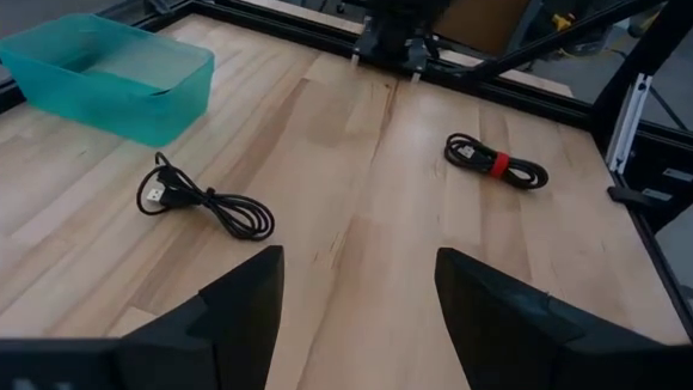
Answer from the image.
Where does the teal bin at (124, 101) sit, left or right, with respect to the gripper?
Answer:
left
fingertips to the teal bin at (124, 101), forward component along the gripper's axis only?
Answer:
29.3 centimetres
